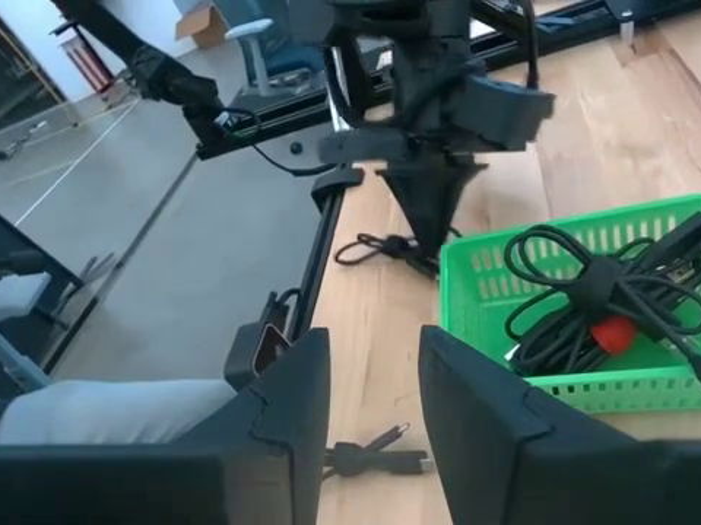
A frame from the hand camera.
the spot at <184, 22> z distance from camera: 4161 millimetres
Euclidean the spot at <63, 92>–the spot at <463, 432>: 5941 millimetres
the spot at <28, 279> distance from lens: 814 millimetres
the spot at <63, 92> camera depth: 4844 millimetres
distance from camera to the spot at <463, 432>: 80 millimetres
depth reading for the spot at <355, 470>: 286 millimetres
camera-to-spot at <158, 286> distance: 2175 millimetres
